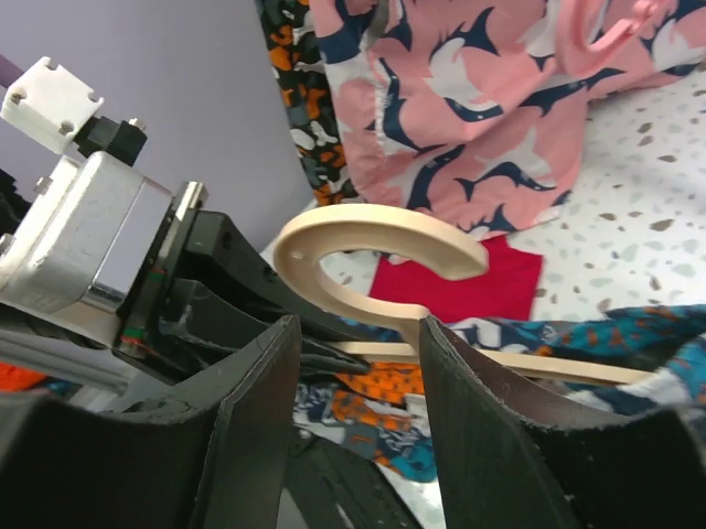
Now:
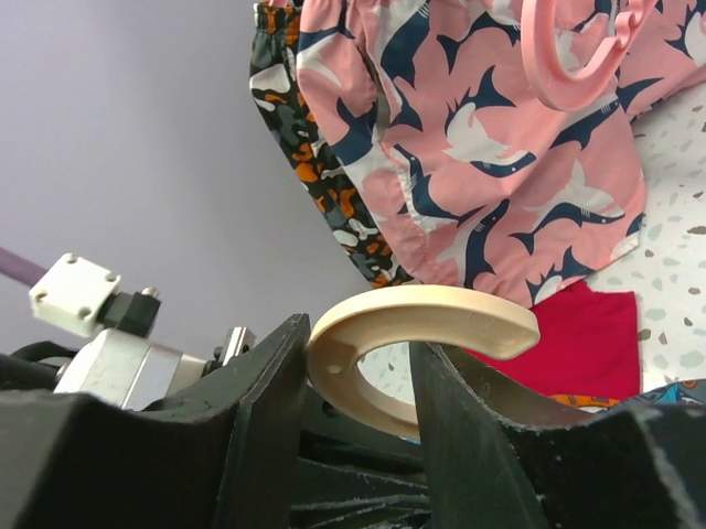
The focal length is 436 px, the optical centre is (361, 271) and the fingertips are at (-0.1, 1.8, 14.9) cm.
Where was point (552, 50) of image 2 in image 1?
[582, 15]
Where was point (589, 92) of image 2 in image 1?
[592, 64]
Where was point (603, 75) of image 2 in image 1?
[608, 53]
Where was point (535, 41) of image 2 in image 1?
[576, 4]
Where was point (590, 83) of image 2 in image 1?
[596, 57]
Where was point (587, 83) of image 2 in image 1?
[594, 56]
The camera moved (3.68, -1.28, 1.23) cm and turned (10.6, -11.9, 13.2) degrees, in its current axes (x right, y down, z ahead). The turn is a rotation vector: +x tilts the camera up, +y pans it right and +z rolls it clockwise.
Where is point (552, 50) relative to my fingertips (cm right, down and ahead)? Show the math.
In image 1: (582, 15)
Lens distortion: small
Corrected for the turn = (582, 15) rotated by (-10.6, 11.9, -13.2) degrees = (619, 38)
Shift in x = 619 - 552 = 67 px
Pixels from centre = 619 - 361 = 258 px
Depth = (focal length × move right - pixels from centre × move ahead) / shift = (436 × 3.68 - 258 × 1.23) / 67 = (1604.48 - 317.34) / 67 = 1287.14 / 67 = 19.2 cm
Right of the camera ≈ 8.5 cm
Down from the camera ≈ -9.9 cm
Offset = (right, down, depth) - fingertips = (8.5, -9.9, 19.2) - (-0.1, 1.8, 14.9) = (8.6, -11.7, 4.3) cm
Between the fingers? no
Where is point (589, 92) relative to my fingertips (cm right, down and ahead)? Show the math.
In image 1: (592, 64)
Lens distortion: small
Corrected for the turn = (592, 64) rotated by (-10.6, 11.9, -13.2) degrees = (647, 78)
Shift in x = 647 - 589 = 58 px
Pixels from centre = 647 - 361 = 286 px
Depth = (focal length × move right - pixels from centre × move ahead) / shift = (436 × 3.68 - 286 × 1.23) / 58 = (1604.48 - 351.78) / 58 = 1252.7 / 58 = 21.6 cm
Right of the camera ≈ 11.5 cm
Down from the camera ≈ -9.0 cm
Offset = (right, down, depth) - fingertips = (11.5, -9.0, 21.6) - (-0.1, 1.8, 14.9) = (11.6, -10.8, 6.7) cm
Between the fingers? no
